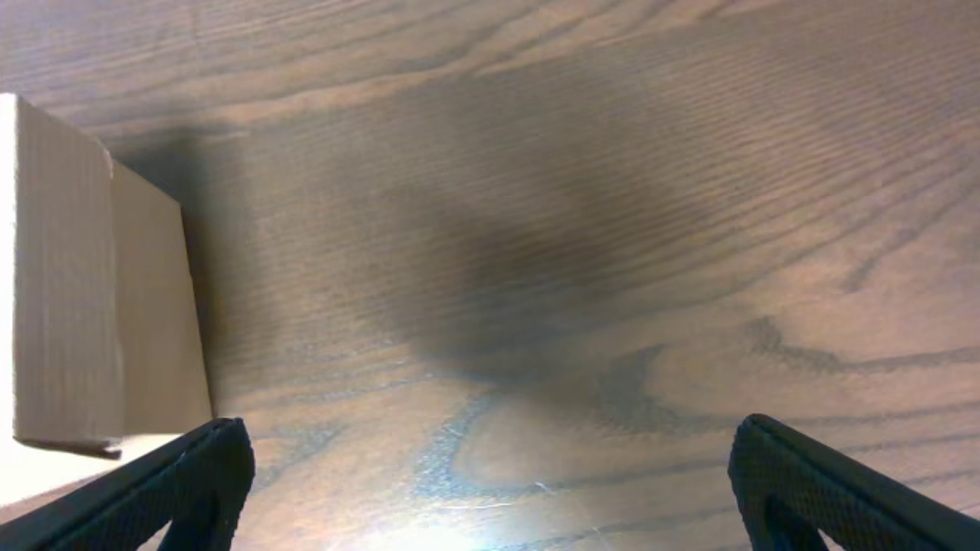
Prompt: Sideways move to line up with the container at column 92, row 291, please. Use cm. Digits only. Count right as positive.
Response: -15.6

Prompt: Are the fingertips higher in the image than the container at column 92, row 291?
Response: no

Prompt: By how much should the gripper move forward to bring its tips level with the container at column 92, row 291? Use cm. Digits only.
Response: 10.1

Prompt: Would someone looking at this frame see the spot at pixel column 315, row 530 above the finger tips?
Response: no

